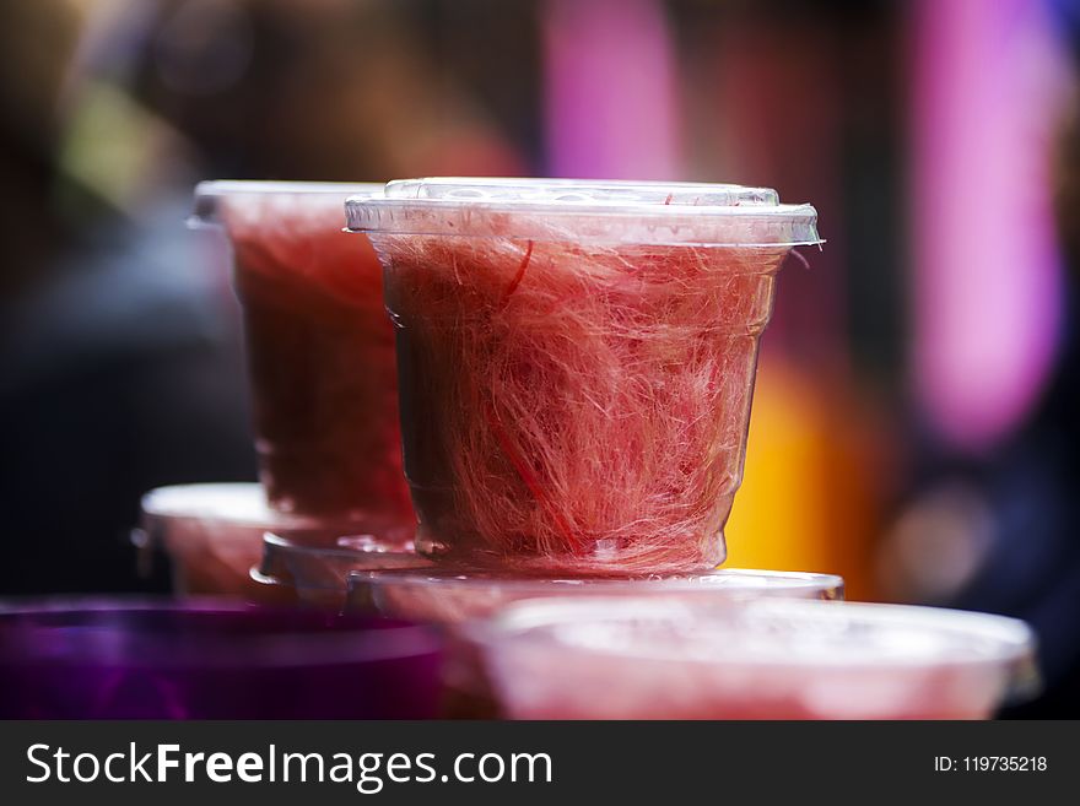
Query: Depth reading at the spot at pixel 544,523? Tell me briefly.
Result: It's roughly 0.487 meters from the lens.
Query: How far is the plastic lid at 773,632 from where the picture was taken? Tell me briefly.
Result: 0.407 meters from the camera.
Query: How far does the camera sit from the spot at pixel 416,221? Tell me briefly.
Result: The spot at pixel 416,221 sits about 0.489 meters away.
Query: Less than 0.6 meters between the lens and the cotton candy in cup at 750,663? Reply YES or NO.
Result: YES
